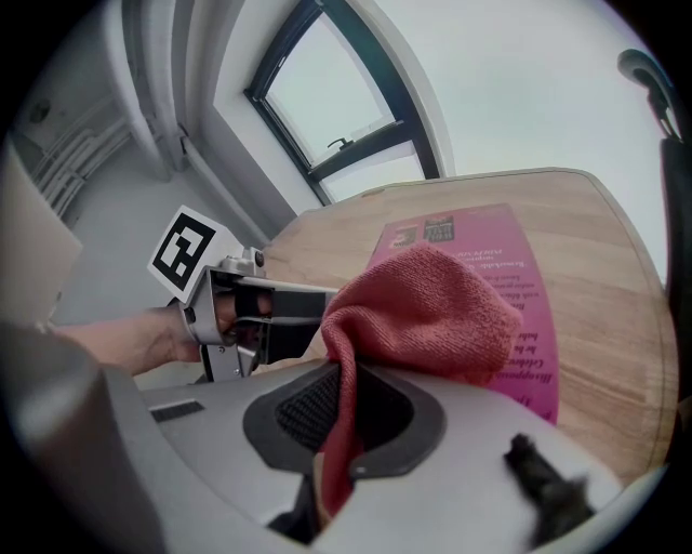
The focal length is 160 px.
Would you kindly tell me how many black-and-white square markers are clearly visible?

One marker

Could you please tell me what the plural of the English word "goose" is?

Geese

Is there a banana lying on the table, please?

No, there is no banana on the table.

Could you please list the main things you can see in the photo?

I can see a reddish cloth, a pink printed item, a wooden table, a window, a person's hand and gripper devices.

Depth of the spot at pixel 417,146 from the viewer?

59.5 cm

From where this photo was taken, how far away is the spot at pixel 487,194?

25.8 cm

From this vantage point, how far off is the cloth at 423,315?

9.0 cm

